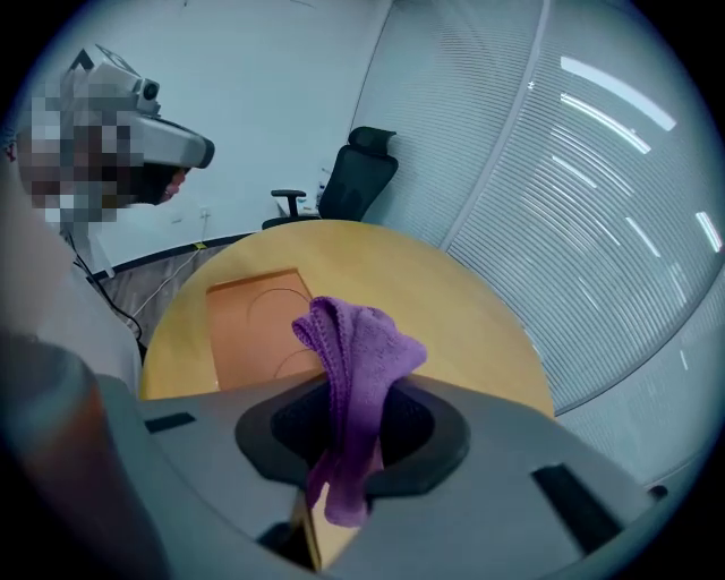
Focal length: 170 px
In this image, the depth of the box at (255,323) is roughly 19.8 cm.
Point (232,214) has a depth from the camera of 131.7 cm.
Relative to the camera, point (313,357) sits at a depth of 19.2 cm.
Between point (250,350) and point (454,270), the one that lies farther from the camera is point (454,270).
